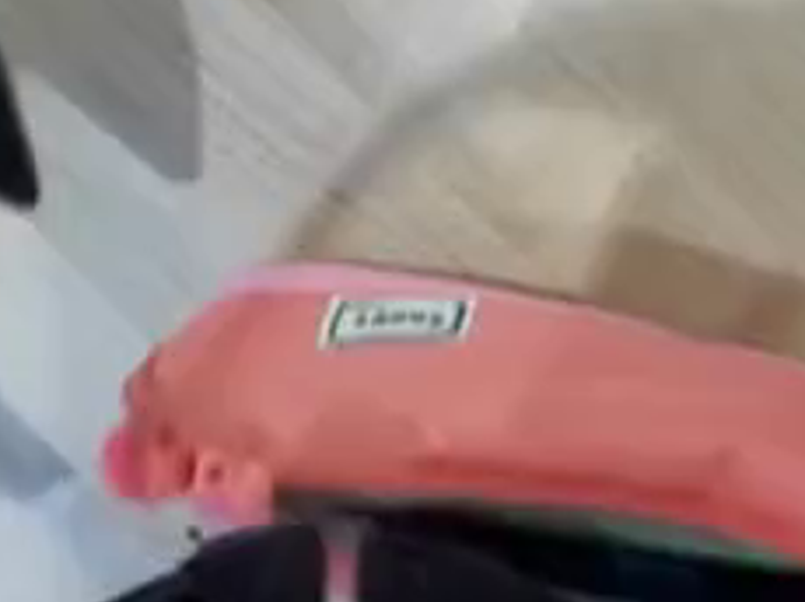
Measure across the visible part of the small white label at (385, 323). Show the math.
Actual size ≈ 3.5 cm
Endpoints: (327, 323), (470, 323)
Size in pixels = 470 - 327 = 143 px
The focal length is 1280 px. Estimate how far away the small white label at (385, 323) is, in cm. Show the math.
Distance from the camera = focal length · actual size / size in pixels = 1280 · 3.5 / 143 = 31.3 cm
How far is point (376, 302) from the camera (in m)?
0.316
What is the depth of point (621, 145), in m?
0.324
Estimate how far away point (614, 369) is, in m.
0.287
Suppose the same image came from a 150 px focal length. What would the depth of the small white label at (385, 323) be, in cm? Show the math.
Distance from the camera = focal length · actual size / size in pixels = 150 · 3.5 / 143 = 3.7 cm
